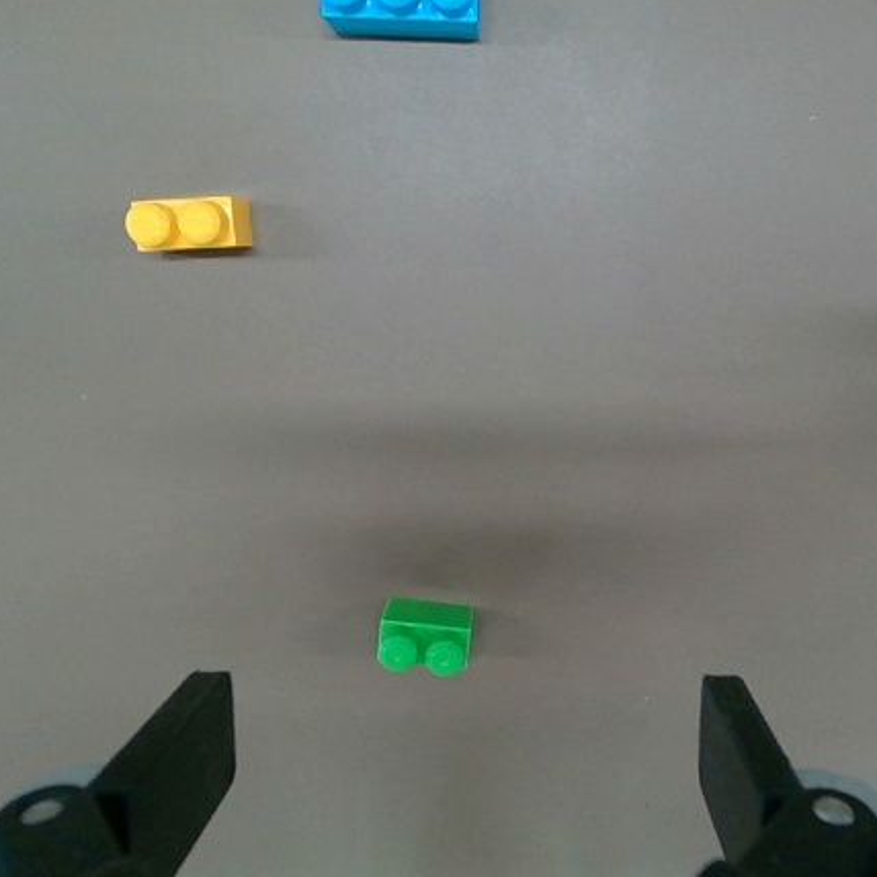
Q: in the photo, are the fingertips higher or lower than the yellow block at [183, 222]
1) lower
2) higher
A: 1
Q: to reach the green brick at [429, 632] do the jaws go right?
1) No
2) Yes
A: 1
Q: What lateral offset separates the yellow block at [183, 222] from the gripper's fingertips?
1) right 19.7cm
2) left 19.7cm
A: 2
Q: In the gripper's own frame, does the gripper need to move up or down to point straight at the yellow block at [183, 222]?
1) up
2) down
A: 1
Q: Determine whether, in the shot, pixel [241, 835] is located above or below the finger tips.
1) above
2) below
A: 2
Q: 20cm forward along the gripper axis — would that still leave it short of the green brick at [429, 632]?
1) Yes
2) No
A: 1
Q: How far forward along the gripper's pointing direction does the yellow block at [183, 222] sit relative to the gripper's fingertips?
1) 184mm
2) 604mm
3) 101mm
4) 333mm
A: 4
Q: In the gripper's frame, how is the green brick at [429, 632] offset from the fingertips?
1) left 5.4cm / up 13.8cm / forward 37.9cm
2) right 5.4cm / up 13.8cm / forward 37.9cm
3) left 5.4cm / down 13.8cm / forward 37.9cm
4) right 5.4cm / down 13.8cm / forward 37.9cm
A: 3
